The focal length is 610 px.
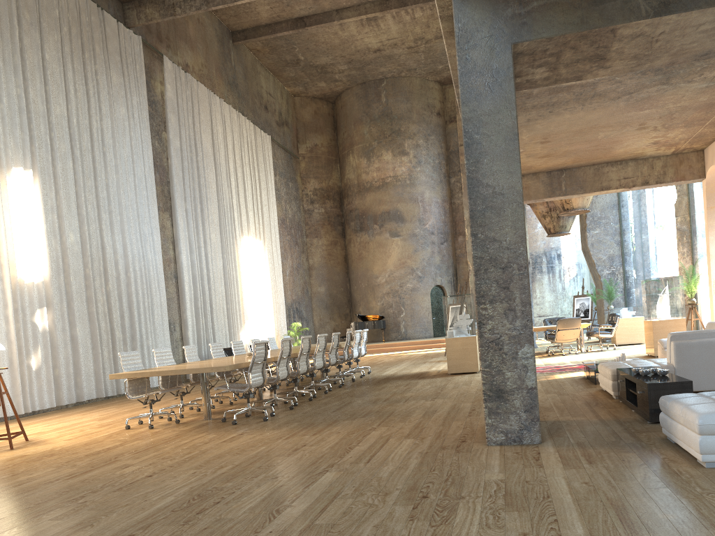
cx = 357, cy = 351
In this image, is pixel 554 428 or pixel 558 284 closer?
pixel 554 428

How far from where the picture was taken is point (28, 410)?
1072 cm

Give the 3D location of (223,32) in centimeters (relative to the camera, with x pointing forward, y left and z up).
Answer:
(2042, 447, 1060)

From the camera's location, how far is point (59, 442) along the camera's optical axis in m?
7.43

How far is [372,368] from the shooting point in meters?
15.8

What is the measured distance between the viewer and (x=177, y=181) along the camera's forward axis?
16448 mm

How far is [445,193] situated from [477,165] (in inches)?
907

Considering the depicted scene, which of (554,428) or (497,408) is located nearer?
(497,408)

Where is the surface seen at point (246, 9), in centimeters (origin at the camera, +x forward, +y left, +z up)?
(1973, 356, 1099)

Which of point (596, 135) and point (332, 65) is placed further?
point (332, 65)

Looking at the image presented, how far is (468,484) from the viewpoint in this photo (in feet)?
13.3

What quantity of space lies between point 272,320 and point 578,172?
12.9 m

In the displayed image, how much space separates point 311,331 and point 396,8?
1307cm

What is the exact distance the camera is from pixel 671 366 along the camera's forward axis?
275 inches

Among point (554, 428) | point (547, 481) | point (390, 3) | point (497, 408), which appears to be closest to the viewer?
point (547, 481)

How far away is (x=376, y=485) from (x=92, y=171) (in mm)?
11439

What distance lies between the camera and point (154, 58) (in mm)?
16067

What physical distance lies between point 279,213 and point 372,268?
16.0 ft

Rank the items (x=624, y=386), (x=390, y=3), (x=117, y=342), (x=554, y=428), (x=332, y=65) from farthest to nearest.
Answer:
1. (x=332, y=65)
2. (x=390, y=3)
3. (x=117, y=342)
4. (x=624, y=386)
5. (x=554, y=428)

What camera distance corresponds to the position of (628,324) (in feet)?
52.9

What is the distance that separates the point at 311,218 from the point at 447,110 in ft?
25.5

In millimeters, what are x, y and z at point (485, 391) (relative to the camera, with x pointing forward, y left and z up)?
(5159, -1077, -344)

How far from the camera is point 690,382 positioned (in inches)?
213
